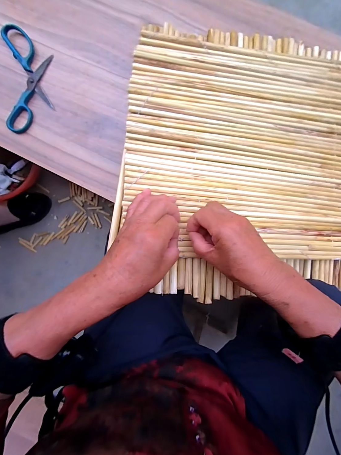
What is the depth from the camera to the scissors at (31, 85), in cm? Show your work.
Edges: (14, 24), (21, 134)
Real size across the view ≈ 21.7 cm
Size in pixels = √((21 − 14)² + (134 − 24)²) = 110 px
Focal length ≈ 200 px
Depth = focal length × real size ÷ size in pixels = 200 × 21.7 ÷ 110 = 39.5 cm
